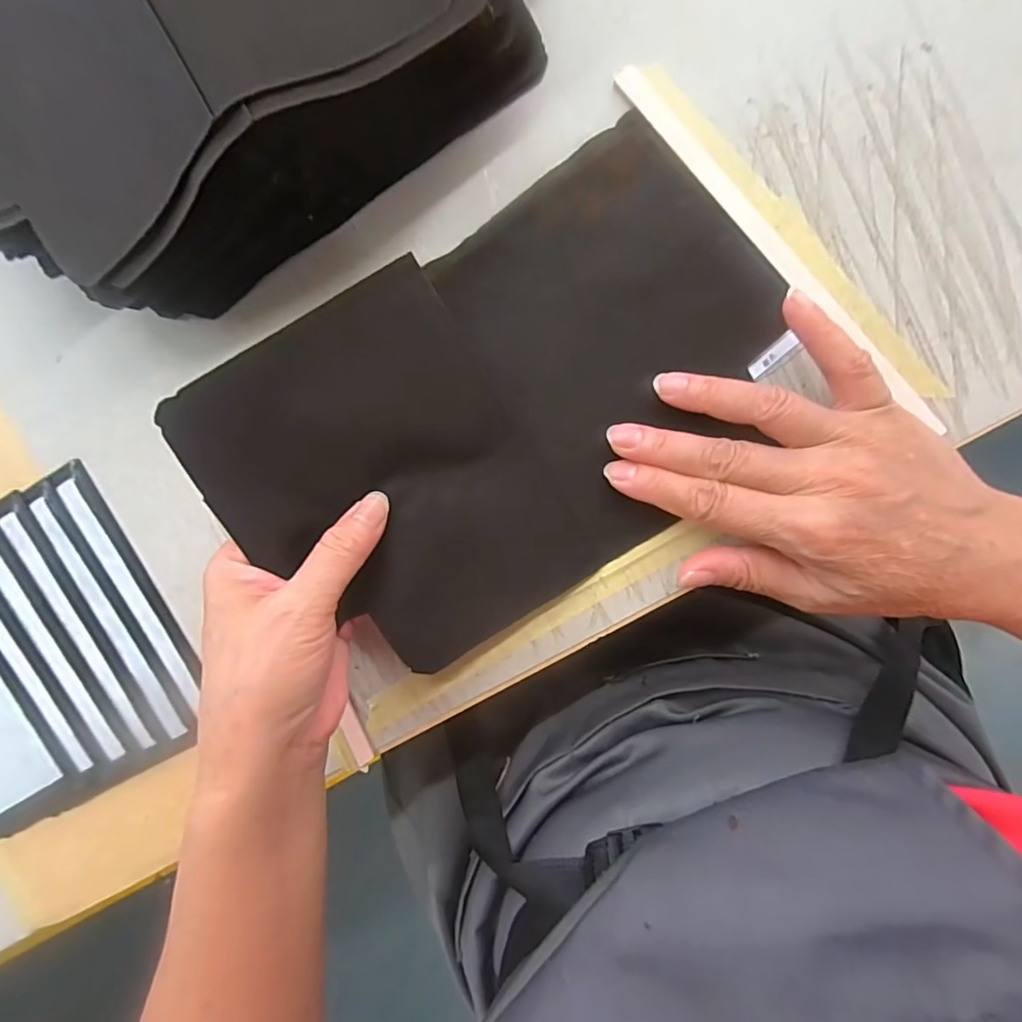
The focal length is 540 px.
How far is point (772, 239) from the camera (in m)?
0.243
